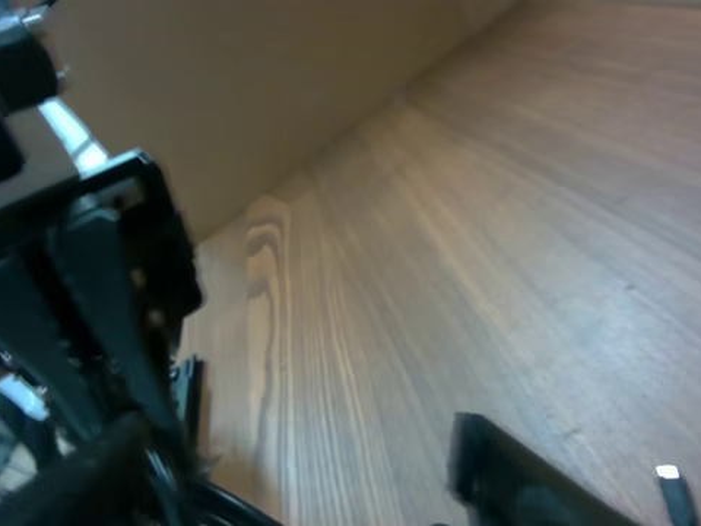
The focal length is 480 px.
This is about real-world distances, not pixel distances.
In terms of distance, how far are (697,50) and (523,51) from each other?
25.2 cm

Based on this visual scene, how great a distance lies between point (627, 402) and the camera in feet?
1.06

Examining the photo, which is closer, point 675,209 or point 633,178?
point 675,209

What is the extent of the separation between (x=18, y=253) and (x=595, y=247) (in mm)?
418

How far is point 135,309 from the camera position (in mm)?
133

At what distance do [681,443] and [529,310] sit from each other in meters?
0.14

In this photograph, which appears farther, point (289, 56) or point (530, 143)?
point (289, 56)

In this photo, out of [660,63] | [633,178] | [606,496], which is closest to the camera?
[606,496]

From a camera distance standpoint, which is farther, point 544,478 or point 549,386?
point 549,386

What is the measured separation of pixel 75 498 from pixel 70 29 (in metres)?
0.92

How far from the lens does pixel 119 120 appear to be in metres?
0.84

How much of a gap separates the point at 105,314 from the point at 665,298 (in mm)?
369

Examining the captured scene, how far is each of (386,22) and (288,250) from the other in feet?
1.42

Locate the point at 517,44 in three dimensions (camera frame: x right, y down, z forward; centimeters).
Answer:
(25.6, -33.8, 75.3)

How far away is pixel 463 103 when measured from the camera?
0.73 m

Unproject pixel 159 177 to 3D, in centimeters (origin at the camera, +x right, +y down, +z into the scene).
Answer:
(-6.9, -3.1, 16.5)

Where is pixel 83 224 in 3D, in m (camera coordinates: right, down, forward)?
(-0.081, -0.012, 0.137)

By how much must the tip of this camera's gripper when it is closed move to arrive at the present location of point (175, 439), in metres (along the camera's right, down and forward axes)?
(-0.040, 0.014, 0.033)

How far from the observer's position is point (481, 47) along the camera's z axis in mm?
820

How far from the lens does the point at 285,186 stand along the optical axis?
927mm

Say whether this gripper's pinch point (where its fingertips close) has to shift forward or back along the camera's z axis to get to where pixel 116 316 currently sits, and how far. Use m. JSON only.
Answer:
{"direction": "forward", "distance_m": 0.036}

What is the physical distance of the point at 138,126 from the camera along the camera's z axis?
33.23 inches

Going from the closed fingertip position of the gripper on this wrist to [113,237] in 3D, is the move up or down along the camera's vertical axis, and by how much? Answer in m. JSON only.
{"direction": "up", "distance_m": 0.042}

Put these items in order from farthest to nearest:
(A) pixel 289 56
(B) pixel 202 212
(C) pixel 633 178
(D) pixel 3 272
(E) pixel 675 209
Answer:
(B) pixel 202 212 > (A) pixel 289 56 > (C) pixel 633 178 > (E) pixel 675 209 > (D) pixel 3 272

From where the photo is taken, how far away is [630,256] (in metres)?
0.39

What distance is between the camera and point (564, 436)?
32.9 cm

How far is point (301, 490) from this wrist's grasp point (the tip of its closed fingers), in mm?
366
